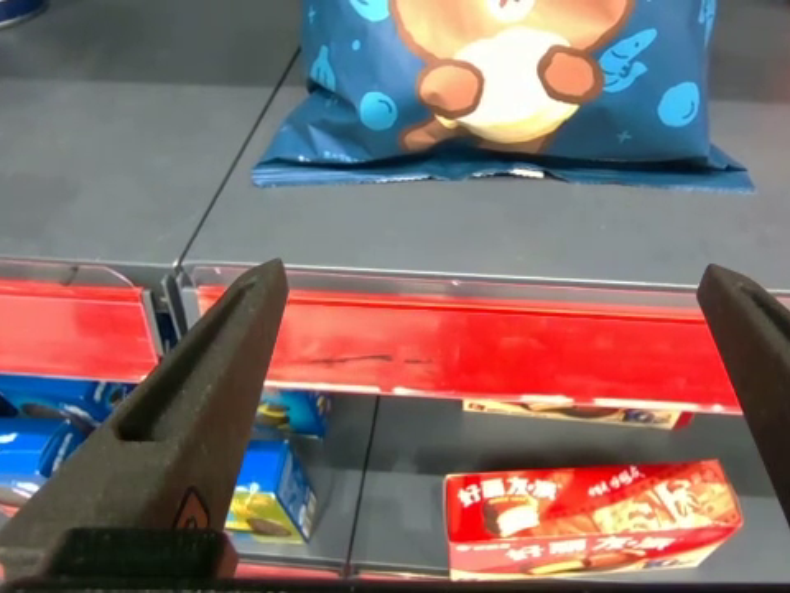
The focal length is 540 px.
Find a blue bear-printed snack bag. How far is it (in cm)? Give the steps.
Pixel: (466, 88)
Endpoints: (310, 93), (705, 93)
Span in pixels = 705 − 310 = 395 px
Physical span ≈ 15.5 cm
Depth = focal length × physical span ÷ span in pixels = 540 × 15.5 ÷ 395 = 21.2 cm
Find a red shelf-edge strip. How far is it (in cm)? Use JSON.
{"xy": [20, 326], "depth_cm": 21.1}
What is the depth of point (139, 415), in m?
0.078
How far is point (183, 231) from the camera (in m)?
0.217
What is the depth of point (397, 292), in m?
0.201
